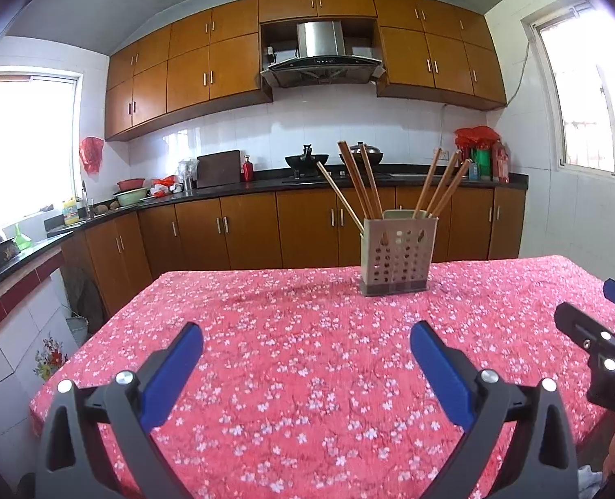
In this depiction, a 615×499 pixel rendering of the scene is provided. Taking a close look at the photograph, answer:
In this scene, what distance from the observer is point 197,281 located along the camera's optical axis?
21.00 inches

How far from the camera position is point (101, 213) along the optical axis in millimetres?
1649

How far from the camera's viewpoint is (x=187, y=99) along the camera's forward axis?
5.049 feet

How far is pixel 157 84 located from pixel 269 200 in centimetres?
150.0

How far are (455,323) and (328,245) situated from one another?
4.322 feet

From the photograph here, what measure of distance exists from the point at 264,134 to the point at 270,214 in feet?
2.800

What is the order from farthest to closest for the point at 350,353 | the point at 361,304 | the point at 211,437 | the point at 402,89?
1. the point at 402,89
2. the point at 361,304
3. the point at 350,353
4. the point at 211,437

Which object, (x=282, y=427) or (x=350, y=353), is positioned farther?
(x=350, y=353)

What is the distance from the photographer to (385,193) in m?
1.498

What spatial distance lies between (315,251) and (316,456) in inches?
58.84

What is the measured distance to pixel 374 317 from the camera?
1.219 ft

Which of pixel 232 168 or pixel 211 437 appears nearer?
pixel 211 437

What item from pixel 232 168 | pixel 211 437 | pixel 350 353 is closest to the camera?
pixel 211 437

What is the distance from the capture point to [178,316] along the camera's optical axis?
39.0cm

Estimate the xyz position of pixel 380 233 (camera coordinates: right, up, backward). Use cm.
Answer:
(11.9, 2.6, -39.7)

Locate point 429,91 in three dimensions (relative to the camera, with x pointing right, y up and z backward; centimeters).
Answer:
(94.4, 123.8, -148.7)

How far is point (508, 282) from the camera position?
41.8 cm

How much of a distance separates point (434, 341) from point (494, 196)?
1.915 meters

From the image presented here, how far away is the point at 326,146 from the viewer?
1.956 metres

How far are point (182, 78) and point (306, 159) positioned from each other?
49.62 inches

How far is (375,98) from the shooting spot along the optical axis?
70.80 inches

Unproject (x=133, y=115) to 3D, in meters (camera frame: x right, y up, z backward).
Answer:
(-1.528, 1.196, -1.577)

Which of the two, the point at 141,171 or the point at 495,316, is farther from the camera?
the point at 141,171
